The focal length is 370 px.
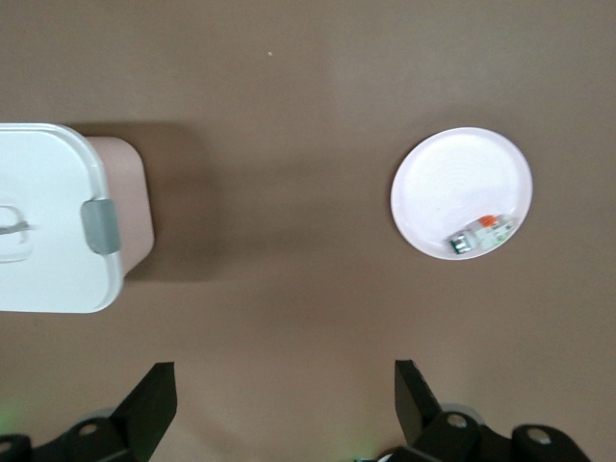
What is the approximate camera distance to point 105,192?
0.432m

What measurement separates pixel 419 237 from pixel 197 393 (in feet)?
1.602

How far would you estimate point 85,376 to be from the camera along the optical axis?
0.707 meters

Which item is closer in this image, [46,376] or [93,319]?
[93,319]

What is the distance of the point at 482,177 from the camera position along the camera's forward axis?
20.06 inches

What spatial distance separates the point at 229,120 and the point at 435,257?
14.21 inches

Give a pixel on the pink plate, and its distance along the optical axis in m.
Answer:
(452, 178), 0.515 m

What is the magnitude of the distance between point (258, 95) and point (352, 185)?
7.17 inches

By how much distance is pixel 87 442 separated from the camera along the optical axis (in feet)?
0.320

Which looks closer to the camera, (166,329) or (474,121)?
(474,121)

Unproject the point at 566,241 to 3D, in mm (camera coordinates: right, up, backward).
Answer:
(363, -12, -522)

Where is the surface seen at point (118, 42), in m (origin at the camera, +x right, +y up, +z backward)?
(-0.269, 0.268, -0.520)

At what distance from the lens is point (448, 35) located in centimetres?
46.6

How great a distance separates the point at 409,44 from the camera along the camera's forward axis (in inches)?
18.70

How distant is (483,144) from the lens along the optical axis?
0.495 metres

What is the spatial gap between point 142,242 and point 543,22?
0.607 m

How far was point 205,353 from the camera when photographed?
0.655 m

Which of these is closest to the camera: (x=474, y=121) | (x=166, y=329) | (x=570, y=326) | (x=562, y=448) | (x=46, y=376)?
(x=562, y=448)
